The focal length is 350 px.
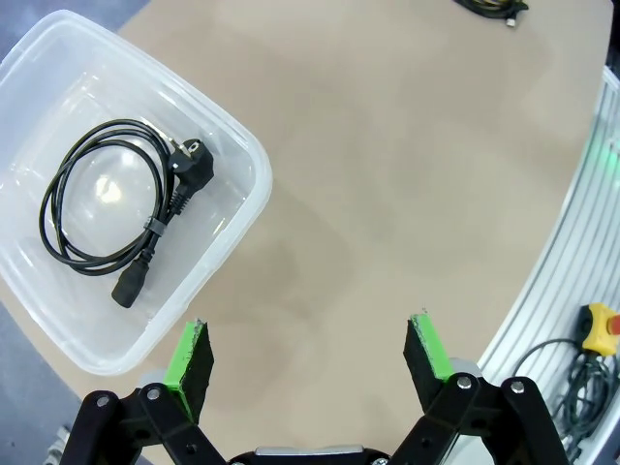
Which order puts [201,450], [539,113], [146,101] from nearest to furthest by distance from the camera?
[201,450]
[146,101]
[539,113]

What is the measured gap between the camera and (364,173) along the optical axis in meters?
0.352

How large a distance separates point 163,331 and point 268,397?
0.147 m

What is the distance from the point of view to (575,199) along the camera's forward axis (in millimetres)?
522

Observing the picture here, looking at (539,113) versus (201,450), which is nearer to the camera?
(201,450)

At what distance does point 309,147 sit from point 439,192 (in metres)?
0.144

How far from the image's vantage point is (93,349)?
314mm

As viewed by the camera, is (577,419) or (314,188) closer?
(314,188)

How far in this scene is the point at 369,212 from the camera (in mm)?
347

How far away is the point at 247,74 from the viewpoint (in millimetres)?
361

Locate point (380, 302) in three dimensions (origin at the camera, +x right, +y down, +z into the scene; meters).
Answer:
(0.069, 0.063, 0.336)

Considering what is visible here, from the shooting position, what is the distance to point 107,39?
24.2cm

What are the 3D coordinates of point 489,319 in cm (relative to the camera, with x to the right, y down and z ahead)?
(19.5, 8.7, 33.9)

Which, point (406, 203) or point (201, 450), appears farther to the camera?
point (406, 203)

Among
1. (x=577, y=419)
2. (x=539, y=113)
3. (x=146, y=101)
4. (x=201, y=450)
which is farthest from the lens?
(x=577, y=419)

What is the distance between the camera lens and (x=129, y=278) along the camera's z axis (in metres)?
0.289

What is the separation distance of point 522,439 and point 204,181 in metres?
0.302

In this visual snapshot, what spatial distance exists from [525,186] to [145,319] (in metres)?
0.446

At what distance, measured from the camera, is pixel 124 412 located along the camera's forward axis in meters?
0.086

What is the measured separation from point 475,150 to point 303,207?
20.8 centimetres

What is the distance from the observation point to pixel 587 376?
0.450m

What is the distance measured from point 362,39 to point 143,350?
1.303 ft

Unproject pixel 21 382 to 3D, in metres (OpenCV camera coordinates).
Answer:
(-0.635, 0.318, 0.539)
